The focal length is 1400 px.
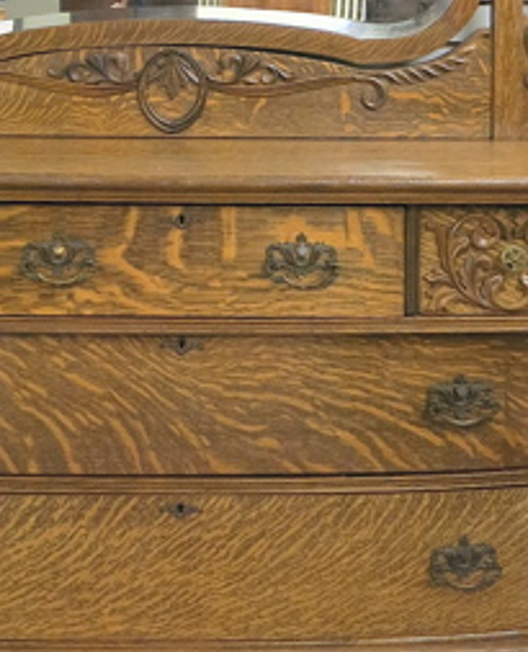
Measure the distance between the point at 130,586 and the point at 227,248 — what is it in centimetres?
55

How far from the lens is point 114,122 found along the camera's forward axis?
279 cm

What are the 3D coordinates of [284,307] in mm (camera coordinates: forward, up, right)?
(2201, 29, 32)

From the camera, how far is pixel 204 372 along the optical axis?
2.22 metres

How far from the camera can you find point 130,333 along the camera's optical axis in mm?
2186

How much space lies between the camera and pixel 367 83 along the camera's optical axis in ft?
9.26

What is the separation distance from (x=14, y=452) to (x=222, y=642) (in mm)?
443

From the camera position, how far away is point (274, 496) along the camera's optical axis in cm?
225

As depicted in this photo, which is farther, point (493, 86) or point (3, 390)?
point (493, 86)

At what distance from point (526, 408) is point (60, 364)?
750mm

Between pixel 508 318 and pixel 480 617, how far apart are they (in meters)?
0.48

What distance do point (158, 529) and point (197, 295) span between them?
14.8 inches

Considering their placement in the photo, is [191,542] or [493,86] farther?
[493,86]

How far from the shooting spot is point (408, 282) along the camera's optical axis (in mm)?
2217

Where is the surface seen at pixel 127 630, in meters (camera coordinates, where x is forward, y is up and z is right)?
(2.24, -0.47, -0.22)

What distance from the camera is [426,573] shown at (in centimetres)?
229

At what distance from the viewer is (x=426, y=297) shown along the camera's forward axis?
2.22 meters

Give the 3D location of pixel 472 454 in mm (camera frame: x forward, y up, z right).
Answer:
(2294, -203, 332)

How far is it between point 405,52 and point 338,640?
46.8 inches

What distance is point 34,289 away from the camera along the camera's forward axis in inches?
85.2
